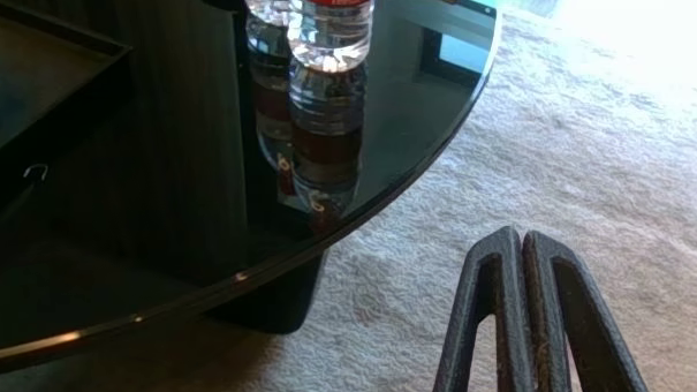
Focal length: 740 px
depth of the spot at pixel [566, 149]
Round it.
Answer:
49 in
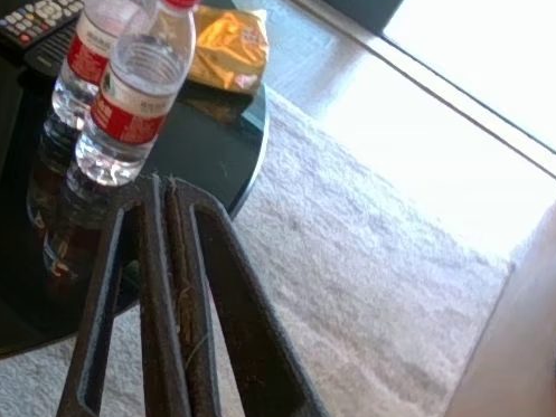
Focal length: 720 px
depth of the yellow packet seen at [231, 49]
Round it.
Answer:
32 in
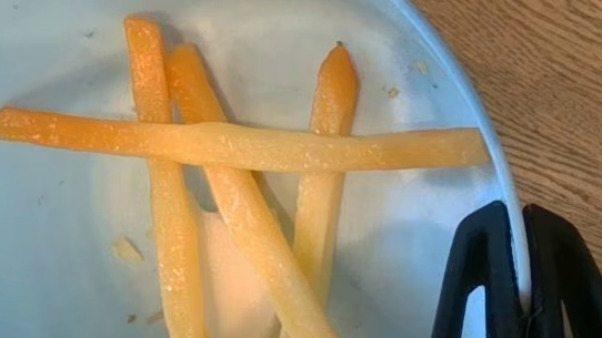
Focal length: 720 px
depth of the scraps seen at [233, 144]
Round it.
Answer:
6 in
